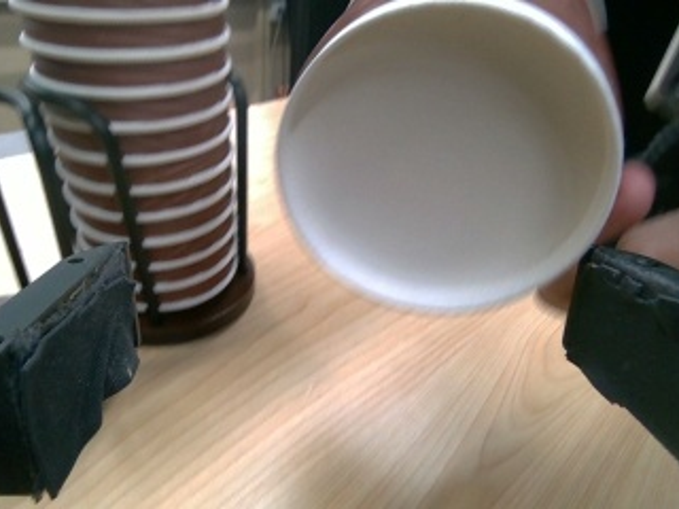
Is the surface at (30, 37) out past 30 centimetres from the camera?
No.

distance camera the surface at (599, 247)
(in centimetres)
9.1 centimetres.

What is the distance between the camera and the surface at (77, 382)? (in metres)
0.067 metres.

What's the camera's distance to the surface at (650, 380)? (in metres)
0.079 metres.

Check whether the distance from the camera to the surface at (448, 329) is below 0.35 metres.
Yes.

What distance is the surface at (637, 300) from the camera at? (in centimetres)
7.9 centimetres.

